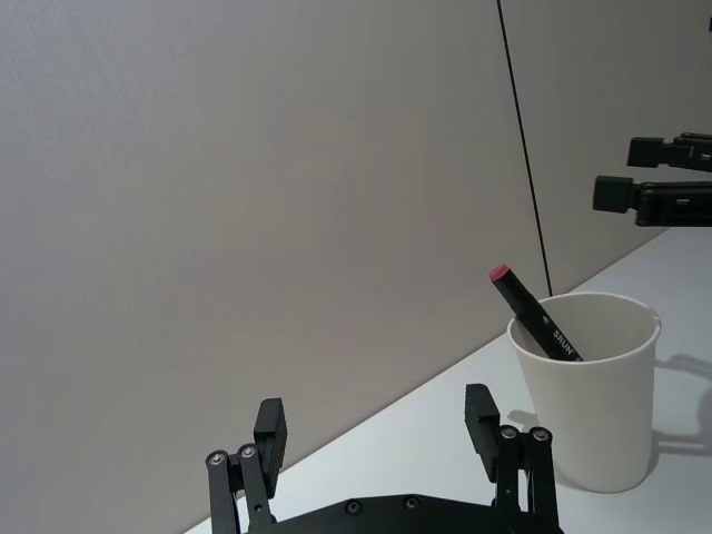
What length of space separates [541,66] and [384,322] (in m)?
0.326

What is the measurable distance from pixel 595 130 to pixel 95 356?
1.866 ft

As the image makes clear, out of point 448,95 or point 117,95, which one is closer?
point 117,95

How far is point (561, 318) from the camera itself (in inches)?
12.45

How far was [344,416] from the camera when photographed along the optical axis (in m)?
0.412

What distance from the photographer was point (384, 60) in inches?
15.23

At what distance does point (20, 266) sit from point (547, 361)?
0.334 m

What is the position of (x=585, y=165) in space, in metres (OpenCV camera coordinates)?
(0.275, -0.116, 0.527)

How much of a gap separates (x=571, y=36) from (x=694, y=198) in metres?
0.356

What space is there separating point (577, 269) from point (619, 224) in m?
0.095

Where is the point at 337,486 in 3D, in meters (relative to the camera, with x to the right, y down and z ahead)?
(-0.017, 0.184, 0.354)

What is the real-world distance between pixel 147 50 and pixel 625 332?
14.84 inches

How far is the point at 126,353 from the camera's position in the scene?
1.037 feet

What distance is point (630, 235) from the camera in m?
0.590

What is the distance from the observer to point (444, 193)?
1.424 ft

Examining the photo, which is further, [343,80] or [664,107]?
[664,107]

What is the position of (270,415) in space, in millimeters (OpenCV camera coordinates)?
(-33, 59, 167)

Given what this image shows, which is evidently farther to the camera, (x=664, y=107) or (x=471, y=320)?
(x=664, y=107)

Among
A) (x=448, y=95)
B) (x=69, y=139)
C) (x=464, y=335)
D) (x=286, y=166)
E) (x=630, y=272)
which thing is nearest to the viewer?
(x=69, y=139)

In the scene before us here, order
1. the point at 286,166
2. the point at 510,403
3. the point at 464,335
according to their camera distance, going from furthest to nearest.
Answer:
1. the point at 464,335
2. the point at 510,403
3. the point at 286,166

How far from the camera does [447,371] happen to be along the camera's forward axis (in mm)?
457

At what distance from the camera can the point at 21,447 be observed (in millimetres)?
292

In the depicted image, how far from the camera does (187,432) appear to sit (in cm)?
34.4
